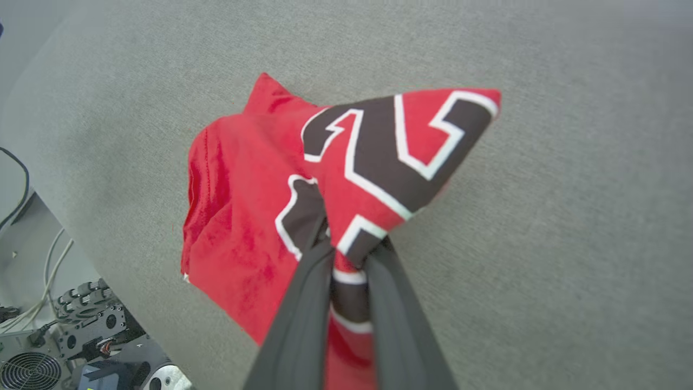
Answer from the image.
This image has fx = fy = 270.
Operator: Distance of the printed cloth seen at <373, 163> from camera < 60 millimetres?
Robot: No
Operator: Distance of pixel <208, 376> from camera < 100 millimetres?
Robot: No
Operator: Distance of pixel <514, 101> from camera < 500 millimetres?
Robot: Yes
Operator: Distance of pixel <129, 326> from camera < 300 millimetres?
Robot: No
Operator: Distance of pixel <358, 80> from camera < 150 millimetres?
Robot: No
